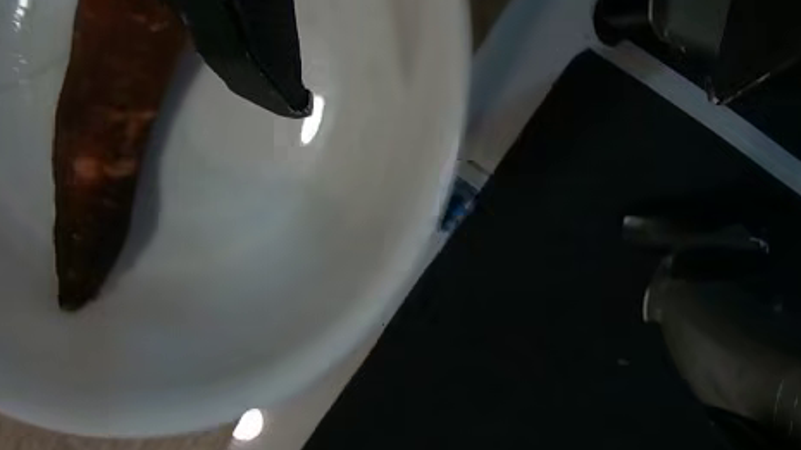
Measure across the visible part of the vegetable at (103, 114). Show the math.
Real span ≈ 2.2 cm
Endpoints: (58, 107), (153, 122)
Span in the image = √((153 - 58)² + (122 - 107)²) = 96 px
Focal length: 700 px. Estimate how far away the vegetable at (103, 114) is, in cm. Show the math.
Depth = focal length · real span / span in the image = 700 · 2.2 / 96 = 16.0 cm
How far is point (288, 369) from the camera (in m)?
0.157
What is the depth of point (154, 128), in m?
0.182
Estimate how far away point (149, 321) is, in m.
0.174
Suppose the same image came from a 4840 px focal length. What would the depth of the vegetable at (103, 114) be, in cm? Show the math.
Depth = focal length · real span / span in the image = 4840 · 2.2 / 96 = 110.9 cm
